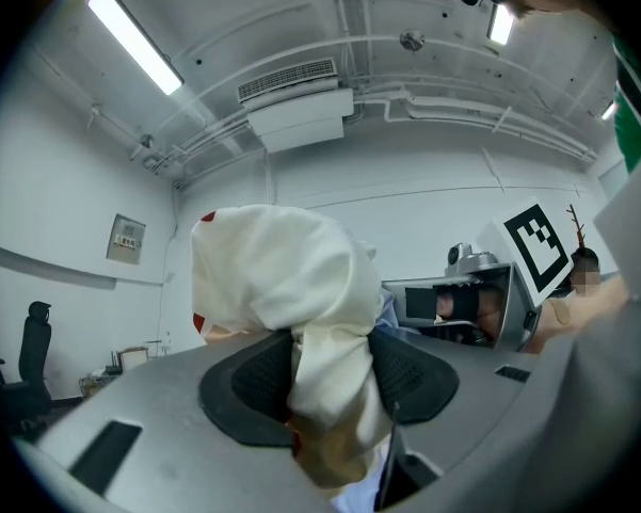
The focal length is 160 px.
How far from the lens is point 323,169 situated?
1.595 metres

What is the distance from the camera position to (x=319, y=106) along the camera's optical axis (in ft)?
3.532

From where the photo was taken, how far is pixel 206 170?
187.1 cm

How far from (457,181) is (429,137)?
0.695 m

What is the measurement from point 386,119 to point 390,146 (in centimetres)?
38.4

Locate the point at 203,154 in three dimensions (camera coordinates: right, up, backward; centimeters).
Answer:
(-163.7, 139.5, -170.9)

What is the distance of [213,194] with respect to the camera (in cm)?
188.0

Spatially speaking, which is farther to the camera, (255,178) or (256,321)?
(255,178)

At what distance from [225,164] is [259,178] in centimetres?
67.1

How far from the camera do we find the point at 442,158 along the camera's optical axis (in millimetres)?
1326

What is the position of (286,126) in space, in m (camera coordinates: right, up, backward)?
(-0.335, 1.237, -1.259)

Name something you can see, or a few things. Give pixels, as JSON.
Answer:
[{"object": "cream garment", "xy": [269, 286]}]

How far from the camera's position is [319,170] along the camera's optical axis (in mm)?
1604

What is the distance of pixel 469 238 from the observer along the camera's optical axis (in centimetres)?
111.8

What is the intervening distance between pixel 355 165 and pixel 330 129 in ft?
1.485

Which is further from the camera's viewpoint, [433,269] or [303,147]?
[303,147]

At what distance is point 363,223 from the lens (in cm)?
137.0

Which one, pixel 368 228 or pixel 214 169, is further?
pixel 214 169
